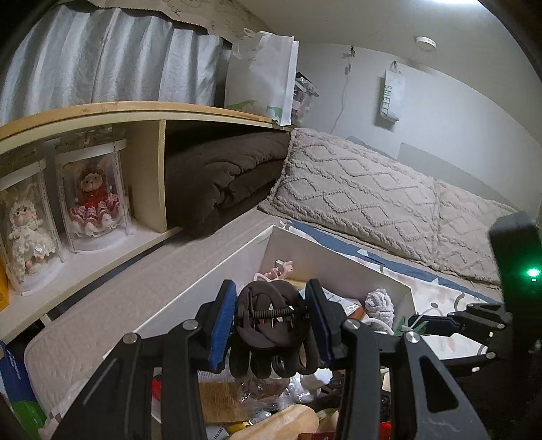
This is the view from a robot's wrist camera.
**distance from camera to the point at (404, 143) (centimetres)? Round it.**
About 93 centimetres.

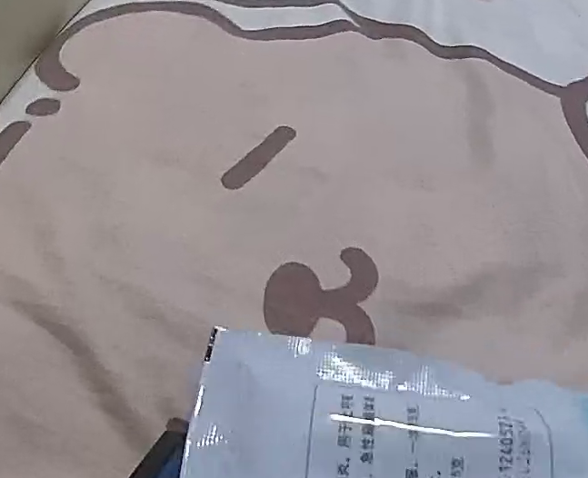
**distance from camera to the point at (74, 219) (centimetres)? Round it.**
About 15 centimetres.

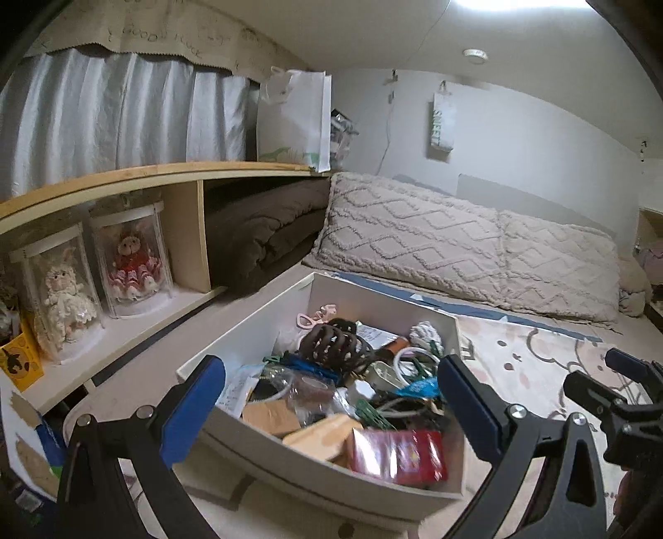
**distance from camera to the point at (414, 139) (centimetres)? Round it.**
About 110 centimetres.

